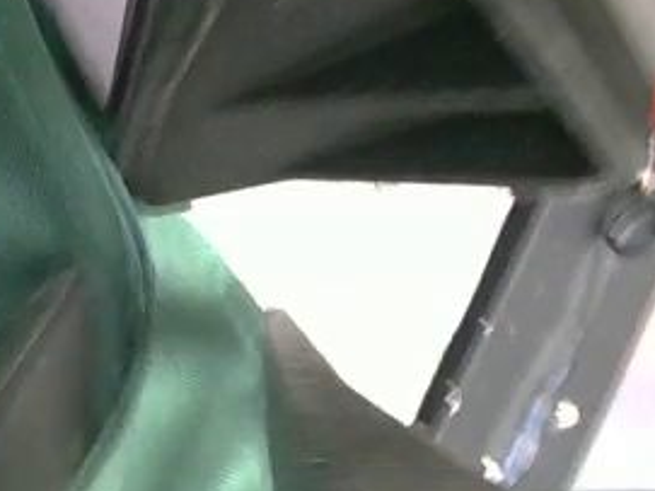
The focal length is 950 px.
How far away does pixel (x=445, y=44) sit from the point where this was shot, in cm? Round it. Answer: 11 centimeters
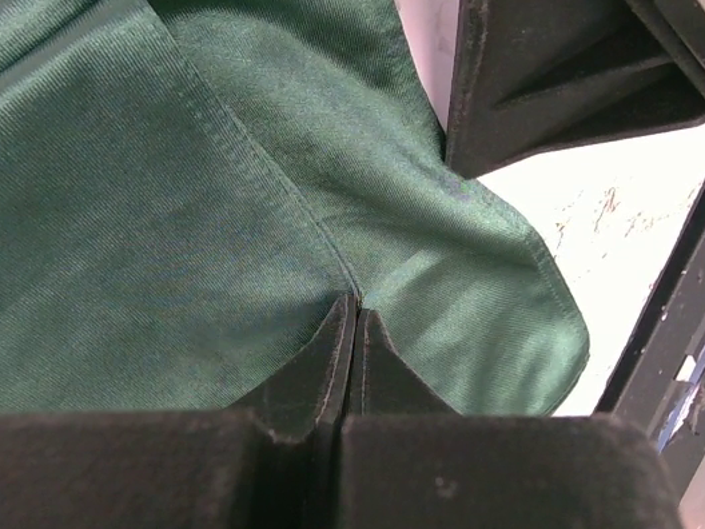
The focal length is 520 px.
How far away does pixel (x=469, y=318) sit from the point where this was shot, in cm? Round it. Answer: 20 centimeters
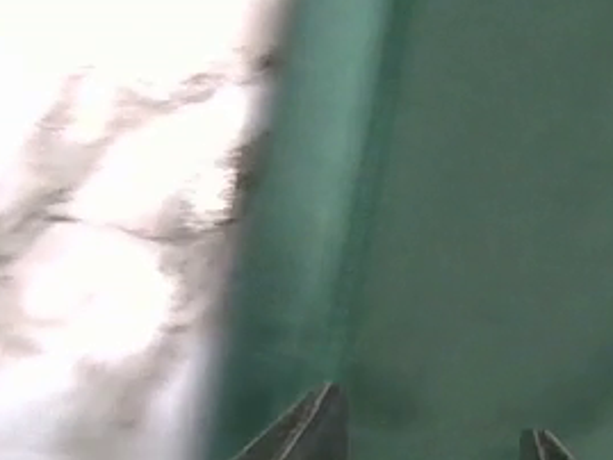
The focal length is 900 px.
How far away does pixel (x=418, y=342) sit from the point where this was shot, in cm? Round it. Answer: 20 centimeters
